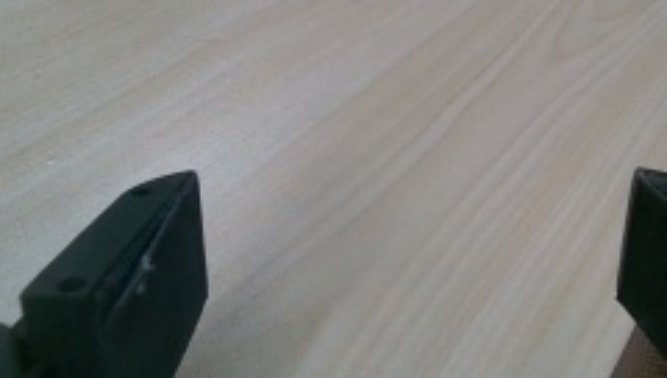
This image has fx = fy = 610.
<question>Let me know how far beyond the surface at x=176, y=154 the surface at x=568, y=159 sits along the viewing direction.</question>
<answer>In this image, the surface at x=568, y=159 is behind the surface at x=176, y=154 by roughly 5 cm.</answer>
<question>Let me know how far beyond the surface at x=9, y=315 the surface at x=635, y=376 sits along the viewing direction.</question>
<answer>In this image, the surface at x=635, y=376 is behind the surface at x=9, y=315 by roughly 11 cm.</answer>
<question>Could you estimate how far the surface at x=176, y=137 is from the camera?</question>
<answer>In camera coordinates, the surface at x=176, y=137 has a depth of 16 cm.</answer>
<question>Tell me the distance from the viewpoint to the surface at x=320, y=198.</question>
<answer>The distance from the camera to the surface at x=320, y=198 is 16 cm.</answer>
